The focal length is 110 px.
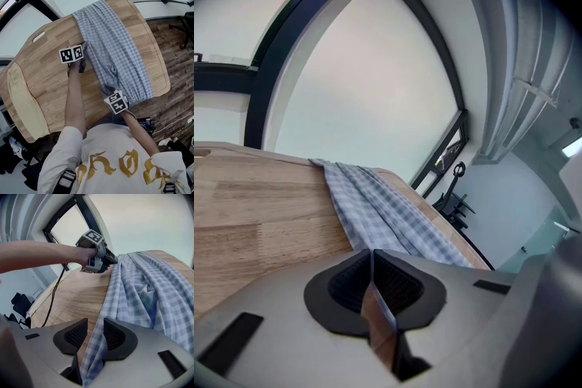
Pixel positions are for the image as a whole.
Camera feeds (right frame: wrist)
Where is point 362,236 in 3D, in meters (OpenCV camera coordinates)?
(-0.032, 0.055, 0.140)

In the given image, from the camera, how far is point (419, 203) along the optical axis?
1.346ft

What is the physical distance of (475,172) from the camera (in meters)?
2.672

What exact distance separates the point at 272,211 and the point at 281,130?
0.556 metres

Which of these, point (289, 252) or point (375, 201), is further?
point (375, 201)

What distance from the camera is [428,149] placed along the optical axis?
1412mm

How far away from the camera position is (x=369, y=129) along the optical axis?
706mm

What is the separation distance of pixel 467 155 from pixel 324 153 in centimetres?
248.2

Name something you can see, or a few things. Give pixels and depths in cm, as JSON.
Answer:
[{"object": "checked cloth", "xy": [376, 209], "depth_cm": 21.5}]

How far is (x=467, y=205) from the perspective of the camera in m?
2.429

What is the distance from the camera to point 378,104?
617 millimetres

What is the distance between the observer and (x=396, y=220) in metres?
0.211

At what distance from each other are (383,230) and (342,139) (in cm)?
65.8

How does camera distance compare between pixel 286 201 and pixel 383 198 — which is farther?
pixel 383 198

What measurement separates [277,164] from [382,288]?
25.4 cm

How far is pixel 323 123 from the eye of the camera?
488 mm

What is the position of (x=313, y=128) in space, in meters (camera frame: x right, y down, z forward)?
(-0.375, -0.348, 0.474)

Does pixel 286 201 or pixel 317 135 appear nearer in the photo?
pixel 286 201
